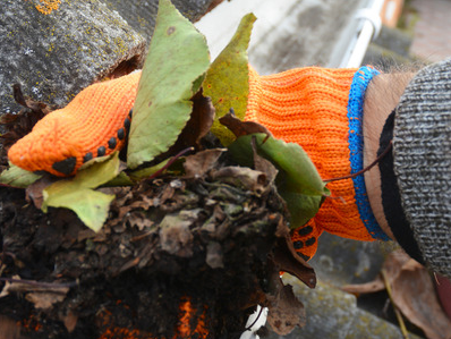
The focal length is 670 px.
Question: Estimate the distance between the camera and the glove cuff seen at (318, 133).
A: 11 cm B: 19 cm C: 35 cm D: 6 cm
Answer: C

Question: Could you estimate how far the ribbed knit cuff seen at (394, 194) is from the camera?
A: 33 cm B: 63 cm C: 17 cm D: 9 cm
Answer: A

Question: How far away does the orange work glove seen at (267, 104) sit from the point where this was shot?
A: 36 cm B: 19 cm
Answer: A

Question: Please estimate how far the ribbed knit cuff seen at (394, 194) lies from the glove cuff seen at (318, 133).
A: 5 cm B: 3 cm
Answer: A

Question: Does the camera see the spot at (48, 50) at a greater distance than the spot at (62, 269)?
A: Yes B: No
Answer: A

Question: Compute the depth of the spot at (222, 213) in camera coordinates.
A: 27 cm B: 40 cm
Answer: A

